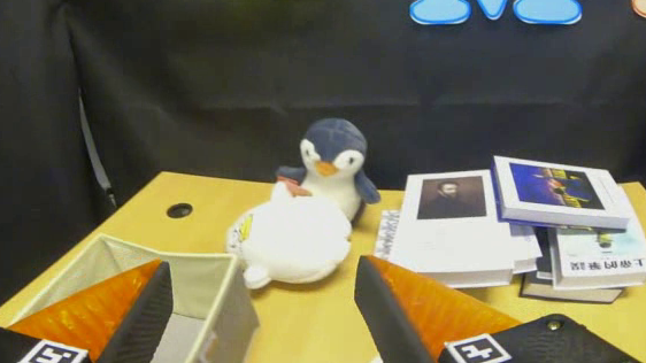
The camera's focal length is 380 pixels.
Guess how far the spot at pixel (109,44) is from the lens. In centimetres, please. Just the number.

83.5

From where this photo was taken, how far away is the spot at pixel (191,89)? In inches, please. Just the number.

33.6

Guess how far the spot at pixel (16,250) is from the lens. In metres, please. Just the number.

0.790

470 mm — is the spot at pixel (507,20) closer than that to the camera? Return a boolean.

False

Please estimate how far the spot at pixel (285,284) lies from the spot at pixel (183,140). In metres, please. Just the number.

0.570

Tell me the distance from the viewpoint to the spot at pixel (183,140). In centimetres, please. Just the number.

94.1

